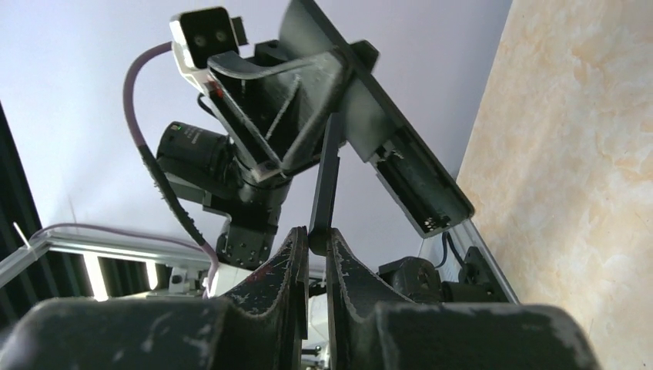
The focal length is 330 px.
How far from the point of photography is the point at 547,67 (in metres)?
0.389

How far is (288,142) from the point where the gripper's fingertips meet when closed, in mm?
85

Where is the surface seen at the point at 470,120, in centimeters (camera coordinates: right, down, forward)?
(27.5, -12.7, 63.2)

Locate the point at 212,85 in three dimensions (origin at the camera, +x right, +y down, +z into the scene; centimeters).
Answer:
(-8.3, -7.4, 24.2)

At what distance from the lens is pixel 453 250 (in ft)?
1.857

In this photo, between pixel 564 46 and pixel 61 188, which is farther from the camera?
pixel 61 188

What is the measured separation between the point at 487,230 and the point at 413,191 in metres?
0.369

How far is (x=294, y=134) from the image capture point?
8.35 inches

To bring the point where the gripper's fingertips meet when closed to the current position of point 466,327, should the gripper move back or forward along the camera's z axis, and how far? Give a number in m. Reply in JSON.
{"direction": "back", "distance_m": 0.117}

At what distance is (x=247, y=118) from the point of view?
0.225 meters

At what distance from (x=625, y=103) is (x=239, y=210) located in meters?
0.354

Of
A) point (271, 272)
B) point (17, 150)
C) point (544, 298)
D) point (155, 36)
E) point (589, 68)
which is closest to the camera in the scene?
point (271, 272)

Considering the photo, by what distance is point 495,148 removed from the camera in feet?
1.614

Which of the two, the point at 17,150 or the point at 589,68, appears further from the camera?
the point at 17,150

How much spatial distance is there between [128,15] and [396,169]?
630 millimetres

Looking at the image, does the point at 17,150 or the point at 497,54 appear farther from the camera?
the point at 17,150

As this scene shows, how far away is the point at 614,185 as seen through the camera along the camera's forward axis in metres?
0.279

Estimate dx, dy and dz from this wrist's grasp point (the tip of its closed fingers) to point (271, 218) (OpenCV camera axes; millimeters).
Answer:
(-53, 12, 194)

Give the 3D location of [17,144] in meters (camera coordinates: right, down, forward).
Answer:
(-0.673, -0.093, 0.716)

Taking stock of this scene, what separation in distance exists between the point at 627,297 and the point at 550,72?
0.833ft

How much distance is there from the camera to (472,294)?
428 millimetres

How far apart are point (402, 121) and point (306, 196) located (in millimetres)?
571

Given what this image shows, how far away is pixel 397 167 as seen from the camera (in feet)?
0.589

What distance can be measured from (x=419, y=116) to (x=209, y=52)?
462 millimetres

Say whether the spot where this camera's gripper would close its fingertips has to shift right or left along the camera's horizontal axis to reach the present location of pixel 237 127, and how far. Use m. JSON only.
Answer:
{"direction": "left", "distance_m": 0.060}

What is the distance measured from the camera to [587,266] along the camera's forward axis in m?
0.298

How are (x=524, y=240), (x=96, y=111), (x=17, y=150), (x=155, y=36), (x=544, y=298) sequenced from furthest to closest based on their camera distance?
(x=17, y=150)
(x=96, y=111)
(x=155, y=36)
(x=524, y=240)
(x=544, y=298)
